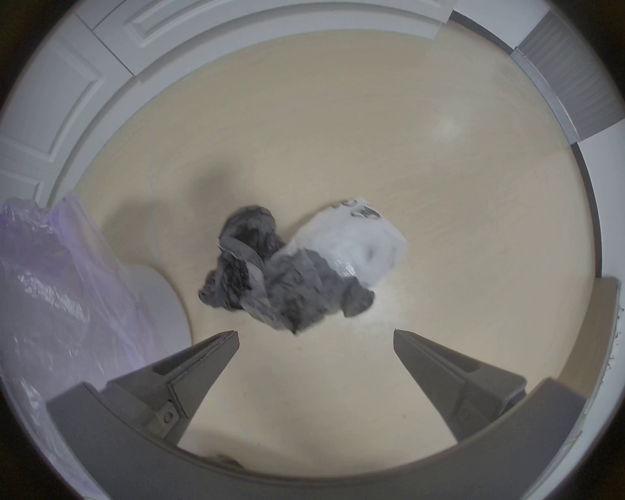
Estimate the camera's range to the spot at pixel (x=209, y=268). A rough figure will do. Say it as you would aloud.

one hundred ninety-five millimetres

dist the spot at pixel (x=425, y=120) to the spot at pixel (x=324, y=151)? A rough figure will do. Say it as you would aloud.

one hundred eighty-eight millimetres

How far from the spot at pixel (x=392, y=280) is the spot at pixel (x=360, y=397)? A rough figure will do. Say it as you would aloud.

one hundred sixty-nine millimetres

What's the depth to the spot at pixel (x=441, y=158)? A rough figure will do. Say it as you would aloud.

one hundred ninety-five millimetres

